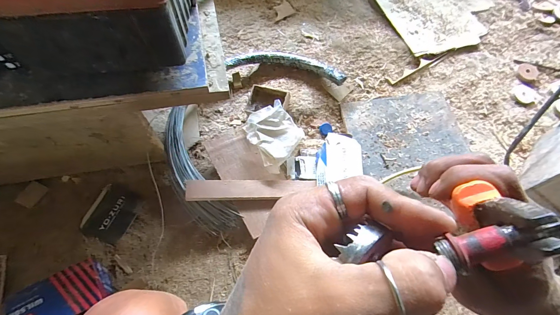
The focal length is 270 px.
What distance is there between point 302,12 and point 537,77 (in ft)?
2.356

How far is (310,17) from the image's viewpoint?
88.8cm

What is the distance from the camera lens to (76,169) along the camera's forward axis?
639 millimetres

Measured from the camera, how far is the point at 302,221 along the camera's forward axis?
0.419ft

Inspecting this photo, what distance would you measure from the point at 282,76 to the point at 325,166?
1.046 ft

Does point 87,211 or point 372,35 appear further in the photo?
point 372,35

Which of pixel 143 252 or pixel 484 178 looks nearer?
pixel 484 178

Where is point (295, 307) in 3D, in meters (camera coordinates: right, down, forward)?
(0.005, 0.054, 0.100)

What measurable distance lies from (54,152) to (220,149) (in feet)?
1.079

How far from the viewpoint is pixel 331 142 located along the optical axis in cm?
61.0

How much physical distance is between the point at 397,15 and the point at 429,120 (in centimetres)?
39.7

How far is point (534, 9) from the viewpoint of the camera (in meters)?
0.902

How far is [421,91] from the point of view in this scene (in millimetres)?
771

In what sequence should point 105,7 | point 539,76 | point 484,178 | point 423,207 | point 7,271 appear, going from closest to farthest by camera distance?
point 423,207 → point 484,178 → point 105,7 → point 7,271 → point 539,76

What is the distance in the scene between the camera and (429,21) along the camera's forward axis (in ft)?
2.838

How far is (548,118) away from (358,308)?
0.961 metres

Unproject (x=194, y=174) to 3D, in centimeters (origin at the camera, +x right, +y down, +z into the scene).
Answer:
(-19.2, 3.8, 61.6)

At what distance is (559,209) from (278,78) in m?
0.681

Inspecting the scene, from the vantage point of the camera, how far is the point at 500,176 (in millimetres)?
158

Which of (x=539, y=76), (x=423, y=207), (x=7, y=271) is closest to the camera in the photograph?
(x=423, y=207)

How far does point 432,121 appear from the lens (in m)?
0.710

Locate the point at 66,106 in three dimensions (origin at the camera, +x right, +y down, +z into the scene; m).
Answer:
(-0.314, -0.075, 0.404)
